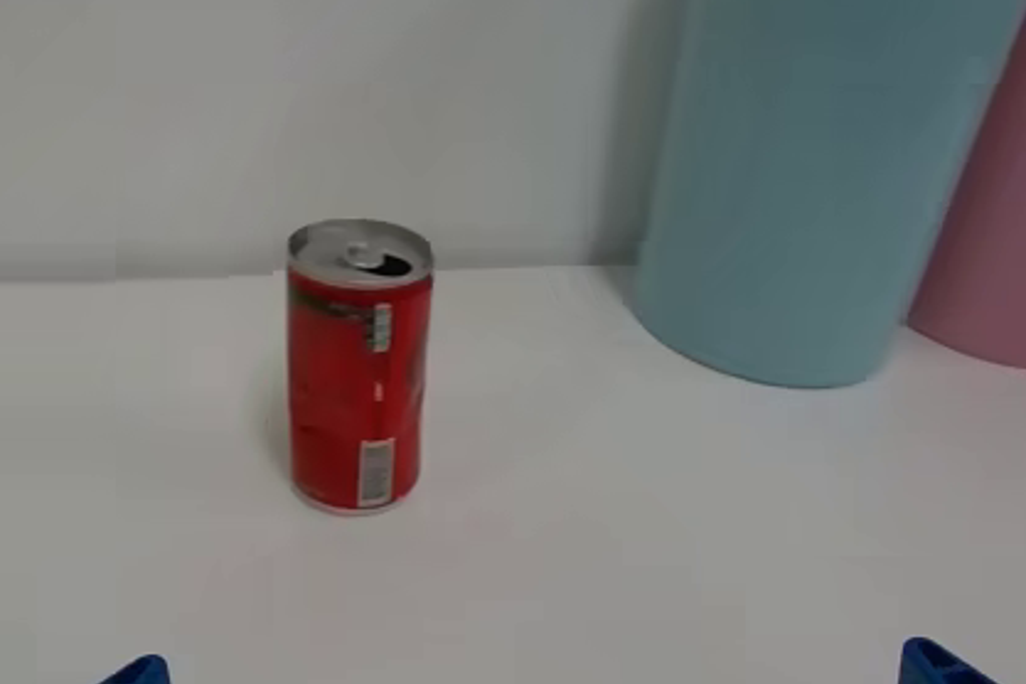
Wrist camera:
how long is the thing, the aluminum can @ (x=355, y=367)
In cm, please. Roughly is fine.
11
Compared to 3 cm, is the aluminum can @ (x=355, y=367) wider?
yes
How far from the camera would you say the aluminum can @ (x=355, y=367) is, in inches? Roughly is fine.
13
